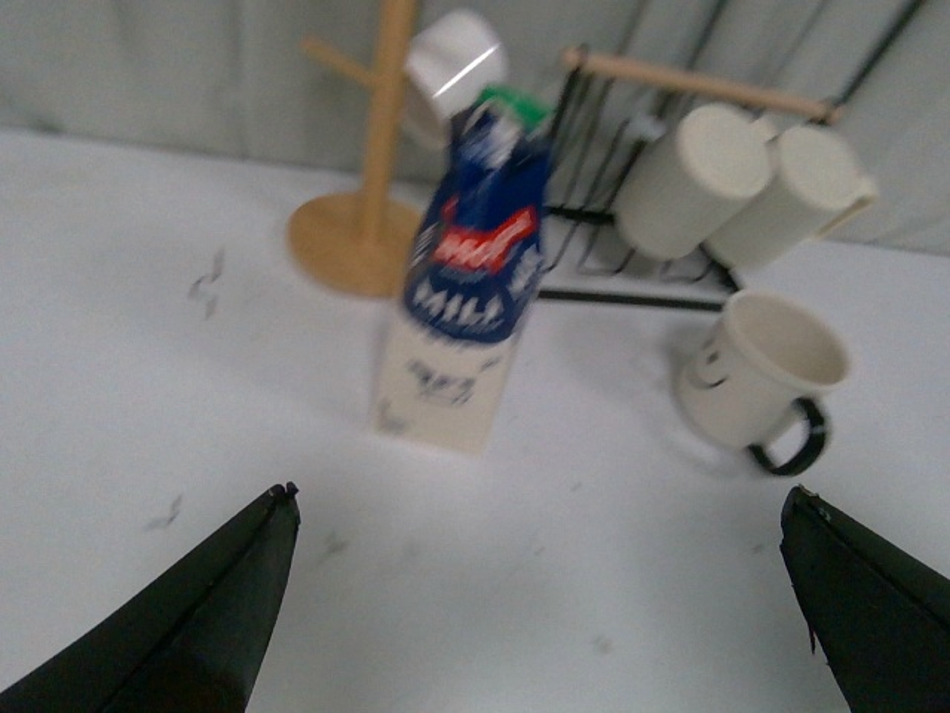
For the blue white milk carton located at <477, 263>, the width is 7.0cm.
